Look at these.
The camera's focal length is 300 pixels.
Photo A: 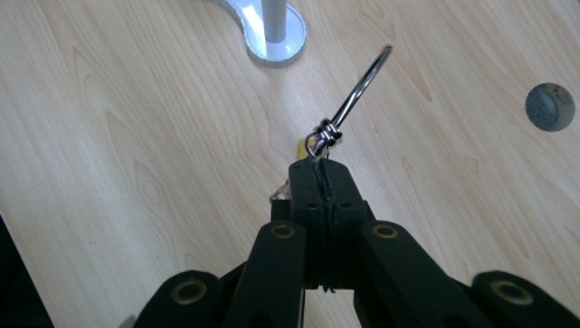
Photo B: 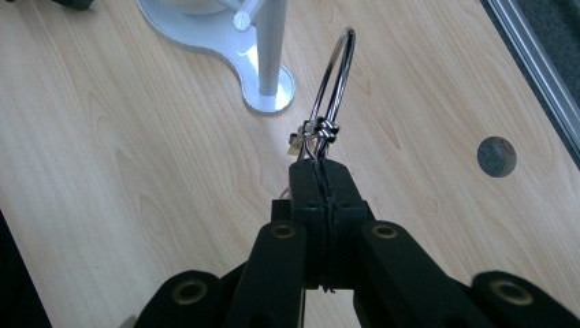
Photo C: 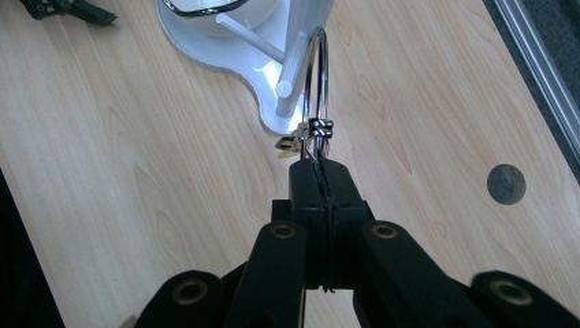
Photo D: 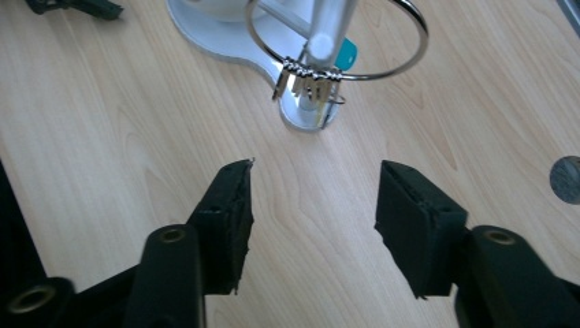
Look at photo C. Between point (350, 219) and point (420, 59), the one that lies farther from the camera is point (420, 59).
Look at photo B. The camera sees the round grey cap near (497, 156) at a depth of 13.8 inches.
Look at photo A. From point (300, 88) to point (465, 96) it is 6.4 inches.
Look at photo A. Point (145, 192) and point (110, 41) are 5.9 inches apart.
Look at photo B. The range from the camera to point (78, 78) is 12.6 inches.
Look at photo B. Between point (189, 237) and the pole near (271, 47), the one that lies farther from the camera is point (189, 237).
